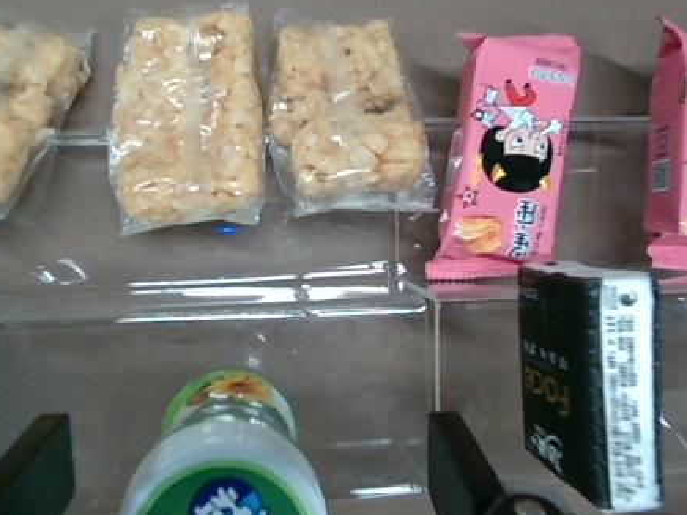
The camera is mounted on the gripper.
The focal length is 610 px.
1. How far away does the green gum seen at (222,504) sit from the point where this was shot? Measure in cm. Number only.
15.1
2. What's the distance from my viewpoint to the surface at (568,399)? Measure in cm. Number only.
21.0
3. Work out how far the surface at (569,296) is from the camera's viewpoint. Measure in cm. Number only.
20.6
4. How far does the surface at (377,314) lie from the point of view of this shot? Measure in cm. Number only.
33.2
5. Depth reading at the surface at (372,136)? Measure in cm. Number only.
27.2
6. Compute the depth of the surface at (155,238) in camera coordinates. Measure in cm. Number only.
31.1
